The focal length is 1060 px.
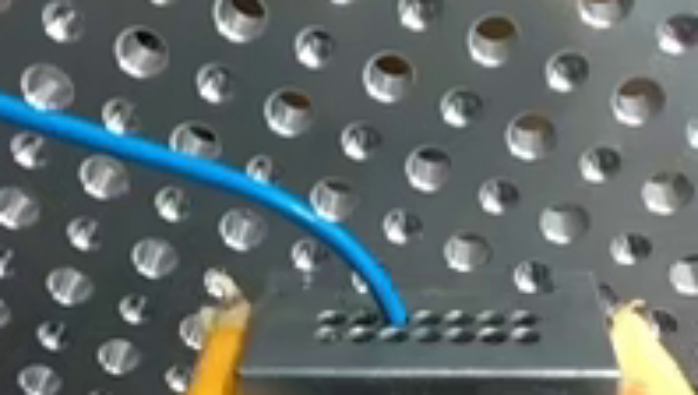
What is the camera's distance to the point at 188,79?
19.5 cm

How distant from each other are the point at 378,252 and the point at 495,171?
0.097ft

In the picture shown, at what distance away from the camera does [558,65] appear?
0.623ft

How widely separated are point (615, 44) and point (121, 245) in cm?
10.4

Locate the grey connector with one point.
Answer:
(424, 347)

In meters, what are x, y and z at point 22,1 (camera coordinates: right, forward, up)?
(-0.057, 0.191, 0.034)

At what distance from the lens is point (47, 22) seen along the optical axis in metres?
0.193

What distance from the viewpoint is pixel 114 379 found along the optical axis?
0.235 metres

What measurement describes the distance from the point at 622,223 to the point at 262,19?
0.078m

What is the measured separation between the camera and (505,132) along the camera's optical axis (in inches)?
7.62

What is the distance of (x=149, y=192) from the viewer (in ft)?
0.685

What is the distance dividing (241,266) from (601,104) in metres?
0.079

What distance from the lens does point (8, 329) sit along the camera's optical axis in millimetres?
231

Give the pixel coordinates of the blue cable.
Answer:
[8, 111]

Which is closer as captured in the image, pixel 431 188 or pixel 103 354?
pixel 431 188

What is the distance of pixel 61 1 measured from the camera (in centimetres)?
19.0

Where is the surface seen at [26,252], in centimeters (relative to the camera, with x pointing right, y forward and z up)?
(-6.5, 21.9, -1.1)

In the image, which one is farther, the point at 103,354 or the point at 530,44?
the point at 103,354

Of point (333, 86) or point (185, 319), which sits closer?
point (333, 86)
